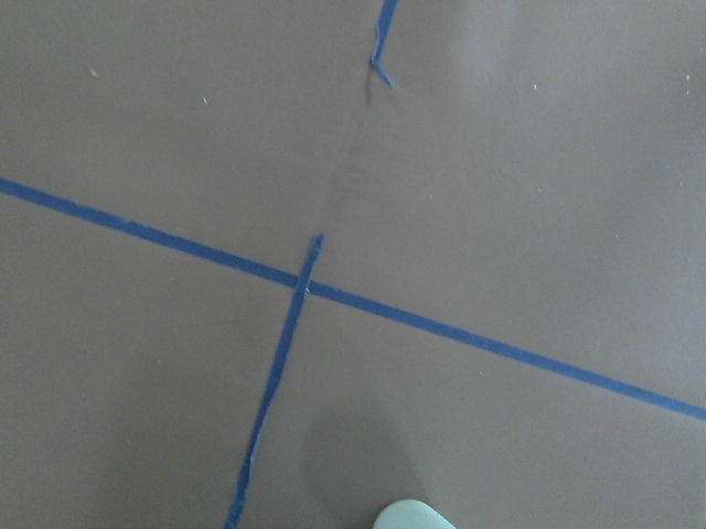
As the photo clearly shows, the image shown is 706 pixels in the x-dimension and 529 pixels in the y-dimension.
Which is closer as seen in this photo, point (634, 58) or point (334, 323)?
point (334, 323)

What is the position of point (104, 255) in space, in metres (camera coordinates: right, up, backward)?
(-0.178, 0.008, -0.365)

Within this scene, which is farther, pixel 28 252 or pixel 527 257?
pixel 527 257

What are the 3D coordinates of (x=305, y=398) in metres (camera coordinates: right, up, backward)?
(-0.036, -0.100, -0.387)

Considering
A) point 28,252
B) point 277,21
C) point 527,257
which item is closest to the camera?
point 28,252

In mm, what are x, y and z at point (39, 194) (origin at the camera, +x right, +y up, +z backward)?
(-221, 51, -359)

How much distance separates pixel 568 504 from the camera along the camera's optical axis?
0.419 m

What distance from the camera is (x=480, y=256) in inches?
16.18

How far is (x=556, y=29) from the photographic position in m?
0.423

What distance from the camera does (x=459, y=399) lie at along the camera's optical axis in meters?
0.406

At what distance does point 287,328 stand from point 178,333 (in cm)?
7.9

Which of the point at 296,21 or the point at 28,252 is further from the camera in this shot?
the point at 296,21

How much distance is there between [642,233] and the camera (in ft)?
1.425

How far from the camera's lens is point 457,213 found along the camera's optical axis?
408 millimetres

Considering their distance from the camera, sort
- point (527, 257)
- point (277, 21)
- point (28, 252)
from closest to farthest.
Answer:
1. point (28, 252)
2. point (277, 21)
3. point (527, 257)

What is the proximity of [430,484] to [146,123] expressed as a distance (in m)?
0.347

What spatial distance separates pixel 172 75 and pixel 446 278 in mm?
256

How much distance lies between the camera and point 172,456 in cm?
37.0

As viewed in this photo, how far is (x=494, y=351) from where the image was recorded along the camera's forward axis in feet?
1.351

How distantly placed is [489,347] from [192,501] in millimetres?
253

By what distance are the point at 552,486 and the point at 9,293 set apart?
1.433ft

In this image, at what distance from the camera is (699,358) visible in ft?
1.450

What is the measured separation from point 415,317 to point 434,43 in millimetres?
218
